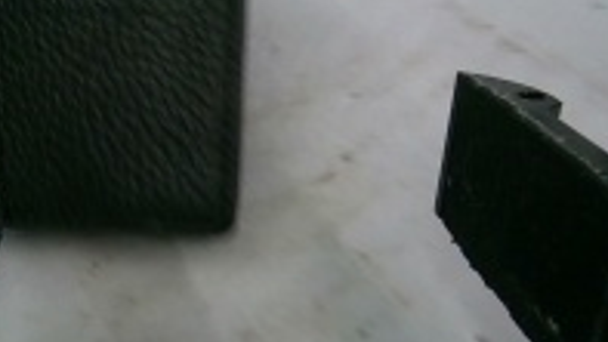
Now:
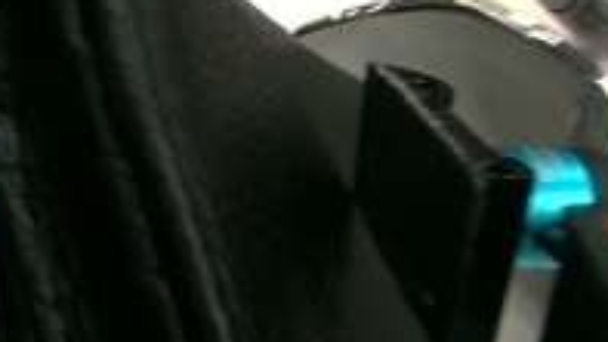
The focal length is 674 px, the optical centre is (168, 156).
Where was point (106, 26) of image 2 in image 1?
moved
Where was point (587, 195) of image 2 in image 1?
on the gripper
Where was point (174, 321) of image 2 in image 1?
moved
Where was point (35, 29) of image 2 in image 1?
moved
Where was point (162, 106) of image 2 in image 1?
moved
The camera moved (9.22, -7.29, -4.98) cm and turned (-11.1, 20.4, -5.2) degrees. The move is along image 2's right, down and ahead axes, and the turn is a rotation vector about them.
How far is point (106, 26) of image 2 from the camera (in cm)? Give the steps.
In image 1: it moved, so can't triangulate
Depth by eye ≈ 6.9 cm
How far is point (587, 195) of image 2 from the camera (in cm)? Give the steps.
In image 1: it moves with the camera, so can't triangulate
Depth by eye ≈ 8.7 cm
